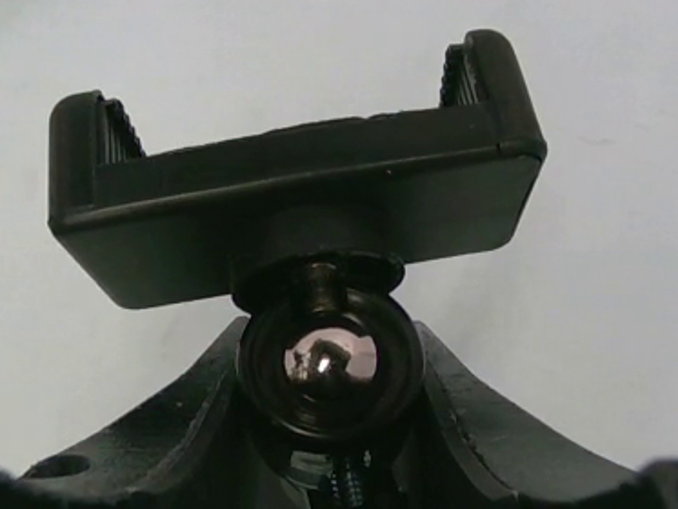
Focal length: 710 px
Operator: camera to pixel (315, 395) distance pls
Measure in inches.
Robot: 4.4 inches
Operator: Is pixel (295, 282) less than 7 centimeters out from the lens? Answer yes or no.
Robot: no
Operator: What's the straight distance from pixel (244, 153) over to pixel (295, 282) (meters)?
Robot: 0.023 meters
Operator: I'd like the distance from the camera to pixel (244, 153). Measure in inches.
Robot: 4.5 inches
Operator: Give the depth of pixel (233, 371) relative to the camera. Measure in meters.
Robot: 0.115 meters
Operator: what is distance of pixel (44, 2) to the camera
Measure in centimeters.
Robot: 36.9 centimeters
